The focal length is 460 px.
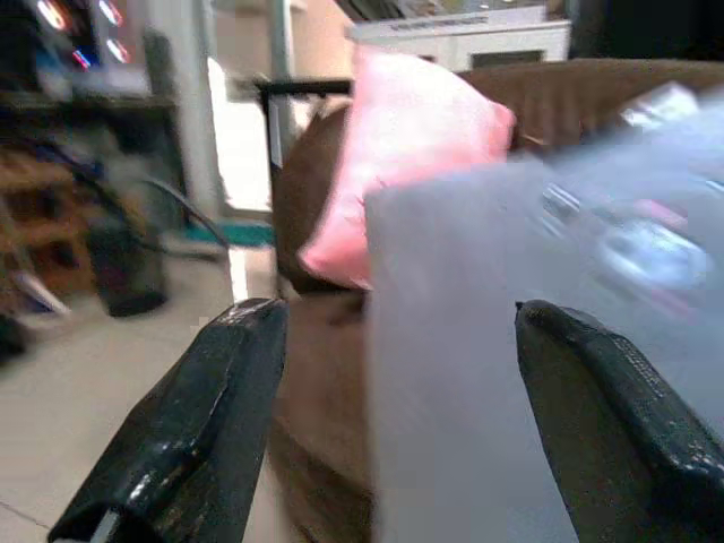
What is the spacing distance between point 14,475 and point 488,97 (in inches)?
43.41

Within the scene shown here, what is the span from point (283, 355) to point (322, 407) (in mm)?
373

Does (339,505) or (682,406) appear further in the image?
(339,505)

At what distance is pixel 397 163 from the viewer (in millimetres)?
578

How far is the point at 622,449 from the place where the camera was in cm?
6.4

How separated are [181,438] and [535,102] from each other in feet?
2.80

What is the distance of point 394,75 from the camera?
65.8 centimetres

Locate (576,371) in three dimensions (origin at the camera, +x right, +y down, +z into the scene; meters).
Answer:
(0.035, 0.017, 0.076)

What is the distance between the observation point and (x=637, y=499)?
6.2 centimetres

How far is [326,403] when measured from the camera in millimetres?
461

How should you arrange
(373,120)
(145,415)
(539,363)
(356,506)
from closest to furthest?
(145,415) < (539,363) < (356,506) < (373,120)

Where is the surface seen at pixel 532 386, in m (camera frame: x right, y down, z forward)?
(0.035, 0.024, 0.097)

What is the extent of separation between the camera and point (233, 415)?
0.07 m

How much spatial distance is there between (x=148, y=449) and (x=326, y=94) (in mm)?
1119

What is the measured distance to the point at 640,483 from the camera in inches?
2.40

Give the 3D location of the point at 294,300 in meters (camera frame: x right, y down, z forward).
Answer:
(-0.112, 0.045, 0.710)

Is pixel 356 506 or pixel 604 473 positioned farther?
pixel 356 506

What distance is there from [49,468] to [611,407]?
107.4 cm

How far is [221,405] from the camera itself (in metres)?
0.06

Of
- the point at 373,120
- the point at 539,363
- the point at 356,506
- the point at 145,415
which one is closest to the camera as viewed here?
the point at 145,415

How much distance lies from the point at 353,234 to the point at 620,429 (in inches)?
19.31

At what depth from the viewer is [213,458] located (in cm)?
6.1

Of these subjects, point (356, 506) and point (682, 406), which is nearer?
point (682, 406)
